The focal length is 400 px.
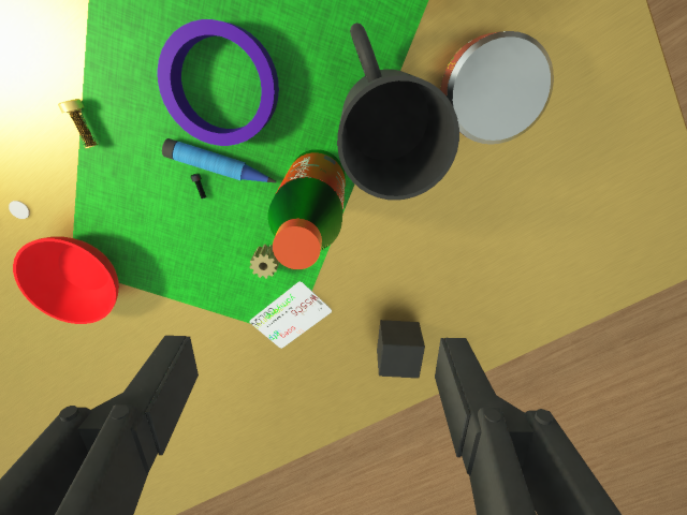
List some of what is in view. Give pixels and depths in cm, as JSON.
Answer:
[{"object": "bolt", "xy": [199, 185], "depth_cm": 39.0}, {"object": "bottle", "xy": [307, 208], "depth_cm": 26.5}, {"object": "gear", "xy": [264, 262], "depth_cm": 40.8}, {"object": "mug", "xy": [395, 130], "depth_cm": 36.5}, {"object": "can", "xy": [498, 86], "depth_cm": 31.8}, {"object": "card", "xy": [291, 314], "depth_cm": 46.6}]

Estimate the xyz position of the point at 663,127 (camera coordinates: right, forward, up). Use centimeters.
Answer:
(29.2, 36.2, 11.9)

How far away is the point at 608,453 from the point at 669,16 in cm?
180.2

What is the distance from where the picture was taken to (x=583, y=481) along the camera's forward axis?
0.327 feet

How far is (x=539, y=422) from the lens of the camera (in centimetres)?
11.5

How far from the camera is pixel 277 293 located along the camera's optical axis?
45.3 cm

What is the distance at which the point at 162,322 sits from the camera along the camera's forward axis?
477 millimetres

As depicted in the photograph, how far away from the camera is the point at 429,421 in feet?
5.919

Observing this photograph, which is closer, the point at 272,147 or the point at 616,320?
the point at 272,147

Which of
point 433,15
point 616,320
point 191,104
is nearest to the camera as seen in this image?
point 433,15

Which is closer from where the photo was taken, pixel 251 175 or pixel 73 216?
pixel 251 175

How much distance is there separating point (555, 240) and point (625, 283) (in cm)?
10.2

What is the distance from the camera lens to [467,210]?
0.404 m

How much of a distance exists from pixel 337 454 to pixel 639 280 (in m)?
1.788

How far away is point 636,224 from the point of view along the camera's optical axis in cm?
40.6

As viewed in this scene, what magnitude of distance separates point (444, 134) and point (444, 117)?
1.3 centimetres

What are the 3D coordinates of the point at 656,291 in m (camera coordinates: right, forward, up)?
(0.347, 0.441, -0.037)

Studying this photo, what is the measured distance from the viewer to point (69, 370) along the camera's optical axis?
51.7cm
